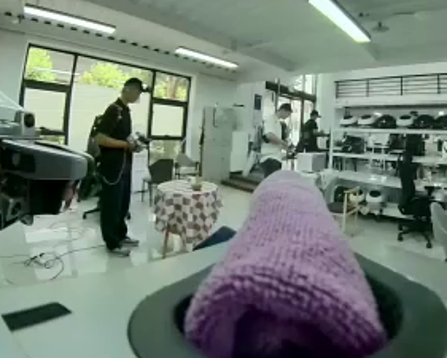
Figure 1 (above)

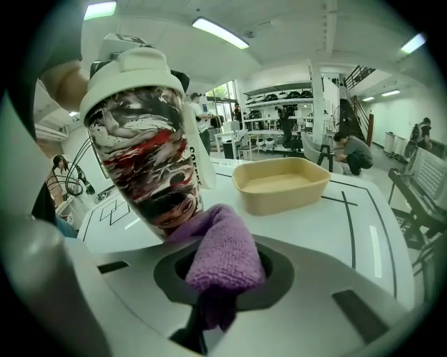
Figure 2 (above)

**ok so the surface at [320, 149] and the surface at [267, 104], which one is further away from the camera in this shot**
The surface at [267, 104] is the farther one.

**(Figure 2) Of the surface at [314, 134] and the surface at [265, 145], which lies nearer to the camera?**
The surface at [314, 134], I think.

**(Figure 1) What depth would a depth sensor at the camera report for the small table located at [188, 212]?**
Maybe 8.2 ft.

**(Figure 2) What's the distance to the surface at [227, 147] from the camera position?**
10.0 ft, roughly.

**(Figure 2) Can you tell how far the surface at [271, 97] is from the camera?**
Depth: 7.6 ft.

